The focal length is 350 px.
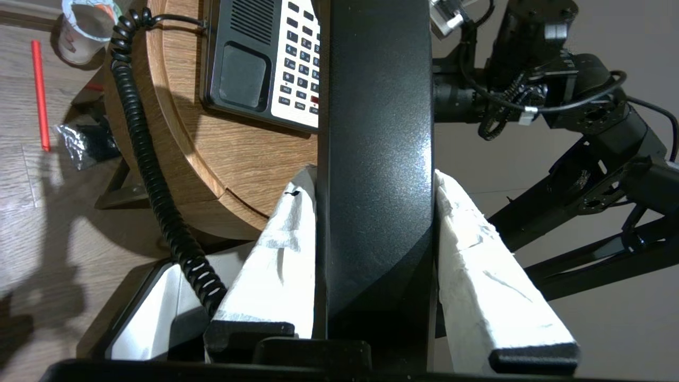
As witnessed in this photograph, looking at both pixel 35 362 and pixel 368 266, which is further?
pixel 35 362

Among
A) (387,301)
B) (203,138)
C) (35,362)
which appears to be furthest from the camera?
(35,362)

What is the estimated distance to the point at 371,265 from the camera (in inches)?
3.62

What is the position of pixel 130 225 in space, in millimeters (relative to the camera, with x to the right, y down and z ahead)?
(-526, 69, 825)

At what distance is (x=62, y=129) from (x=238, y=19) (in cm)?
65.4

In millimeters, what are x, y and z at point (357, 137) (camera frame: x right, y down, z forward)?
(4, -17, 95)

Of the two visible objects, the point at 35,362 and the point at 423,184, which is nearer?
the point at 423,184

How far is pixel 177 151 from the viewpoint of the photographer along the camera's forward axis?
1.055 feet

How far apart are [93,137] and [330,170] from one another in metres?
0.902

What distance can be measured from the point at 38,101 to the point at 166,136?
0.641 meters

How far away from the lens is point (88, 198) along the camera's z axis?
2.512 feet

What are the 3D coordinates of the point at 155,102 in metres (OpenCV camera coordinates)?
(-0.176, -0.088, 0.312)

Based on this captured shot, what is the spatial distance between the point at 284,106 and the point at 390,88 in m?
0.305

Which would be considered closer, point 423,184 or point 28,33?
point 423,184

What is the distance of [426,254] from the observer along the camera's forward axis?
0.092 meters

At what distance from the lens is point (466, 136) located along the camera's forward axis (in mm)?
980

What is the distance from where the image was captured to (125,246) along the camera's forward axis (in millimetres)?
813

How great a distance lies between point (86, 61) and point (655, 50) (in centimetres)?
121.6

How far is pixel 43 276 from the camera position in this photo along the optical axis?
27.49 inches

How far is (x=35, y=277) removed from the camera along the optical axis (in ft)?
2.265

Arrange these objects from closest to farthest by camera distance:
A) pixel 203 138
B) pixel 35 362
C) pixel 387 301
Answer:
pixel 387 301
pixel 203 138
pixel 35 362

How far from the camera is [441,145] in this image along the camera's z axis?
103.3cm

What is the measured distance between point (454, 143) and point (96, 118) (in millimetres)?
933
